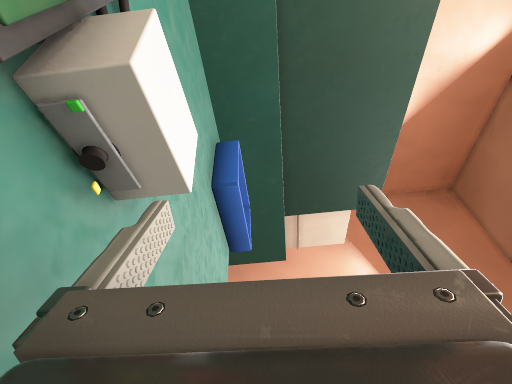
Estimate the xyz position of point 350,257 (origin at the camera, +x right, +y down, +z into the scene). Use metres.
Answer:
(0.723, 0.501, 2.088)

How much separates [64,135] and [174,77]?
94 mm

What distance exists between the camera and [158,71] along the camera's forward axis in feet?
0.624

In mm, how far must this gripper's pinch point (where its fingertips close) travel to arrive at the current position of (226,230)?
646

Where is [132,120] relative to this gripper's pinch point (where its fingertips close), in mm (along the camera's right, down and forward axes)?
(-85, -56, 16)

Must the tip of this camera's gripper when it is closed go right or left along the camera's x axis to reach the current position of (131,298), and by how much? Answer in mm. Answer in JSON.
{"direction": "left", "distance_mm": 38}

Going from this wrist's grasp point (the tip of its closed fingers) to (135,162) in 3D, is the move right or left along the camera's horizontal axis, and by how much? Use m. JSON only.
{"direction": "left", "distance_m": 0.096}

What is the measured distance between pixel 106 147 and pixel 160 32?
0.310 ft

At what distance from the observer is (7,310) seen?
138mm

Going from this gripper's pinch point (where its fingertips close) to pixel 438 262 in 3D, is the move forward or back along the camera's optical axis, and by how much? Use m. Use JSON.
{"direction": "back", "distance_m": 0.071}

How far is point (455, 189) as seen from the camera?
2.426m

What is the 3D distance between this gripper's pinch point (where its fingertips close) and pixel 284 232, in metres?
1.235

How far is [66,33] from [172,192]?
13.3cm

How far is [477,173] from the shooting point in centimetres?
215.7

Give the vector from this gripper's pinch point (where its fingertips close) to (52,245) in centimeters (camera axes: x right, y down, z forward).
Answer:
(-13.1, 2.4, 0.7)

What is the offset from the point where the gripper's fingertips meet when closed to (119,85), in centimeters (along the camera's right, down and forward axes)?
(-8.4, -7.2, -0.4)

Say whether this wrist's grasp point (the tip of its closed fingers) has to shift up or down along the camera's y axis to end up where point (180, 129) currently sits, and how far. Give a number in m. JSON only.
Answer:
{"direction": "up", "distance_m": 0.062}

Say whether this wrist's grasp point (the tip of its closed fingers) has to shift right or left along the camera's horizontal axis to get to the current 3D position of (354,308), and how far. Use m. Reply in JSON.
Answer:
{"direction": "right", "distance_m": 0.019}

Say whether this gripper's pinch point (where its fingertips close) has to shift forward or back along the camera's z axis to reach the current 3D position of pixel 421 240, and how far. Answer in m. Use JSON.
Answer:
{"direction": "back", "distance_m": 0.059}

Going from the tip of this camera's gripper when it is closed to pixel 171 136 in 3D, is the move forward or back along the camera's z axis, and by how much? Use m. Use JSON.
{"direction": "forward", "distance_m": 0.040}
